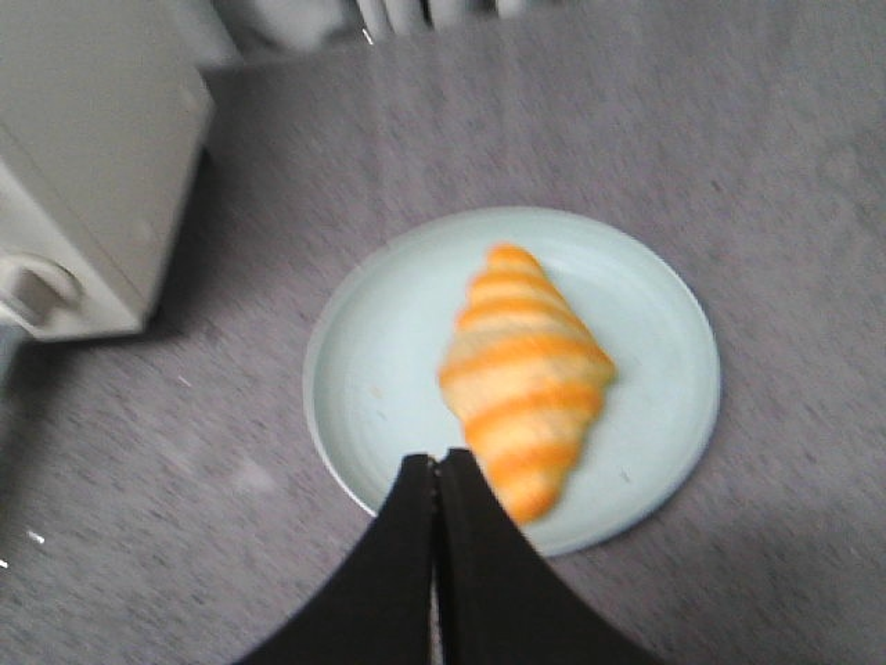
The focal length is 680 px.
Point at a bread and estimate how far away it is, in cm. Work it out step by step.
Pixel: (528, 373)
Edges: (463, 422), (588, 328)
Apparent size = √((588 - 463)² + (422 - 328)²) = 156 px
Physical size ≈ 7.6 cm
Distance = focal length × physical size / apparent size = 680 × 7.6 / 156 = 33.1 cm
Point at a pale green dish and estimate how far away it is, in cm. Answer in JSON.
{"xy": [377, 409], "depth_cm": 35.9}
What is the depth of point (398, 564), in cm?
7.9
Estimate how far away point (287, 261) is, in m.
0.43
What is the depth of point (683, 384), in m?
0.34
